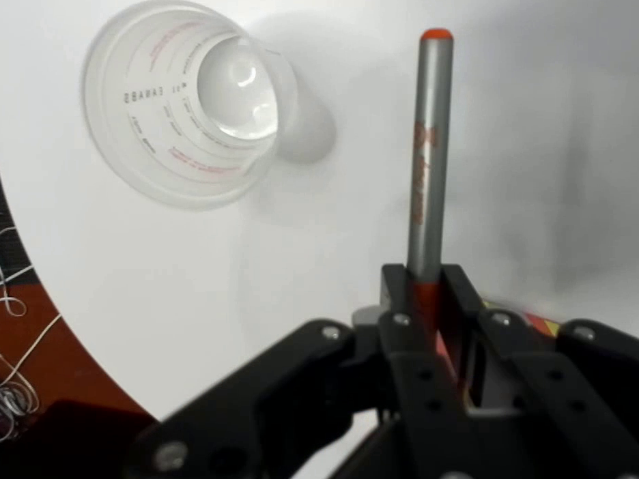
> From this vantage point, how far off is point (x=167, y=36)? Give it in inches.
9.6
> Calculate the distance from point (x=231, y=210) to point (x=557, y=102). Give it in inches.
8.8
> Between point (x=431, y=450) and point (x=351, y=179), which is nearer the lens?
point (x=431, y=450)
